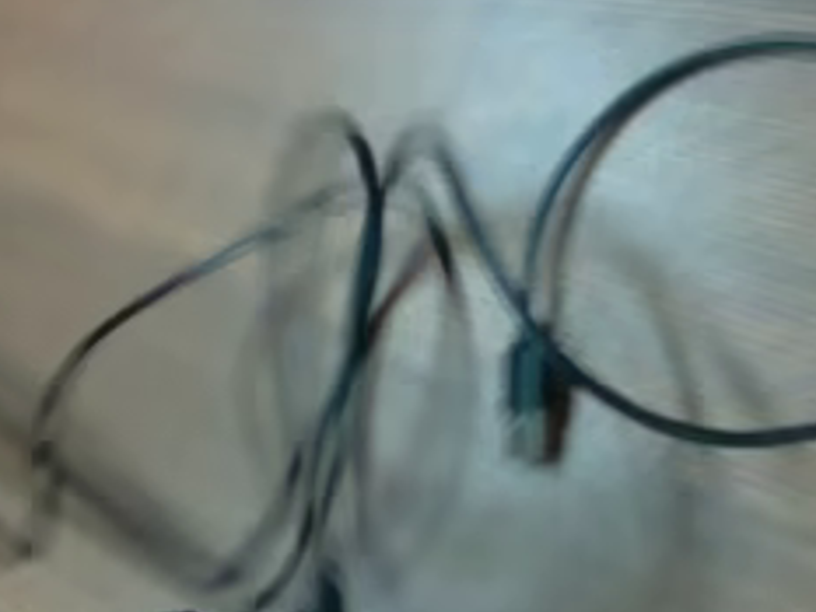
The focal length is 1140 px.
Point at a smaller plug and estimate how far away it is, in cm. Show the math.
Location: (537, 389)
Edge pixels: (537, 333), (537, 463)
Apparent size = 463 - 333 = 130 px
True size ≈ 3.3 cm
Distance = focal length · true size / apparent size = 1140 · 3.3 / 130 = 28.9 cm
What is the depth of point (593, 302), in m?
0.29
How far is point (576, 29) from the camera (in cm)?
29.5
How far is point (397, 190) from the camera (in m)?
0.32
